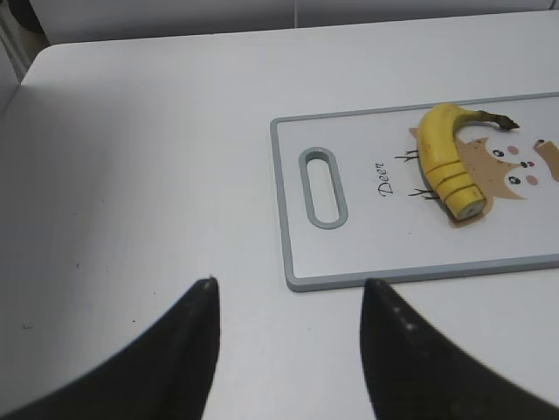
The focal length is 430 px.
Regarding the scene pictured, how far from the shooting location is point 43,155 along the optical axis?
1.641 ft

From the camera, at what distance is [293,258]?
15.45 inches

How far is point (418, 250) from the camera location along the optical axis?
1.286 feet

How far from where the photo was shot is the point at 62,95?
574mm

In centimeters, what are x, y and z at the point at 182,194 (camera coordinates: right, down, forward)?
(-10.5, -0.2, 45.3)

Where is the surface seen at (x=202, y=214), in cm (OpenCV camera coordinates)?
(-8.1, 1.9, 43.4)

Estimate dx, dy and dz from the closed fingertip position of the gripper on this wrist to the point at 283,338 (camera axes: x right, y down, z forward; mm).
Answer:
(-1, 82, 229)

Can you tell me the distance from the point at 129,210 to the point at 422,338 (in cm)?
40.1

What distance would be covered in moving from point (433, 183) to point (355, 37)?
31.3 centimetres

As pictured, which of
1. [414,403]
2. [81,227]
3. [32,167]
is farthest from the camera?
[32,167]

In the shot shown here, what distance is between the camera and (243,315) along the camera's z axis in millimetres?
363

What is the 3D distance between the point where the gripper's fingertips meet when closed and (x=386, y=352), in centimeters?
3.1

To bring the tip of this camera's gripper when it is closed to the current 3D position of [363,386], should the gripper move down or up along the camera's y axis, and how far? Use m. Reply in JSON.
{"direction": "down", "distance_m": 0.109}

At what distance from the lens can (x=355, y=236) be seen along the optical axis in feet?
1.328

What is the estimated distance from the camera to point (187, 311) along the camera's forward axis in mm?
96

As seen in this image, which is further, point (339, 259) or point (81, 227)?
point (81, 227)

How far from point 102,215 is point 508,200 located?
405 millimetres

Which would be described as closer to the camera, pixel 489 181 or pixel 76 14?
pixel 489 181

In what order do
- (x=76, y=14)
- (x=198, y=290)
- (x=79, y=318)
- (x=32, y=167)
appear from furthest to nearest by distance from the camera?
(x=76, y=14), (x=32, y=167), (x=79, y=318), (x=198, y=290)

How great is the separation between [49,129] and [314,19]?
422mm

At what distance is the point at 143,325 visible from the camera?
14.23 inches

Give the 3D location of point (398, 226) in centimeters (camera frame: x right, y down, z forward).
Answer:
(11.1, 2.8, 41.1)

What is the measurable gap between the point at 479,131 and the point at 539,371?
0.858 feet

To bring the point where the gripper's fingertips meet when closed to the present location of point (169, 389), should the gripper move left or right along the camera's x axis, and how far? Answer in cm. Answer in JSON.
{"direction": "left", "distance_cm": 2.1}

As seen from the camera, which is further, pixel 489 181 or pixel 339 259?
pixel 489 181

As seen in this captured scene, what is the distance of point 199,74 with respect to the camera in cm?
59.3

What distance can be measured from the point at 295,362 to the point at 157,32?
0.571m
